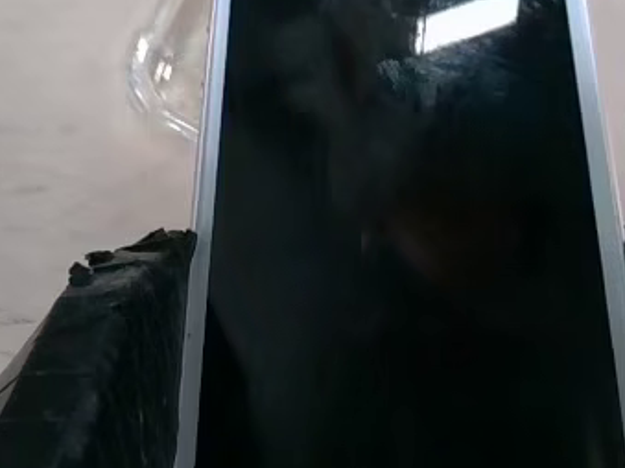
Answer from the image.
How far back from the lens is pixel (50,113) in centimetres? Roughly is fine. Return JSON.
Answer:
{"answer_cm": 13}
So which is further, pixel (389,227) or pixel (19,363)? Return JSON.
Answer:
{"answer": "pixel (389,227)"}
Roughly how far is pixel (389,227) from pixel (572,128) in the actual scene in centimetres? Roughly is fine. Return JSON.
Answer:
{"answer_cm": 3}
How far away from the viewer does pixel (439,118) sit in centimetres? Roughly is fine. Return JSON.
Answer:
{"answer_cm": 10}
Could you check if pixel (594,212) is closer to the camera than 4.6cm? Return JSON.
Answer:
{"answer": false}
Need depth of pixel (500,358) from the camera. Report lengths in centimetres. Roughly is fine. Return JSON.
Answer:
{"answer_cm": 8}
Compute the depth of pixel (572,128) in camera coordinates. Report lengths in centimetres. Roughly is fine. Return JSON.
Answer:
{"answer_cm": 9}
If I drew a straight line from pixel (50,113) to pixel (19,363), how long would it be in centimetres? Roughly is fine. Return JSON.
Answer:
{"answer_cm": 7}
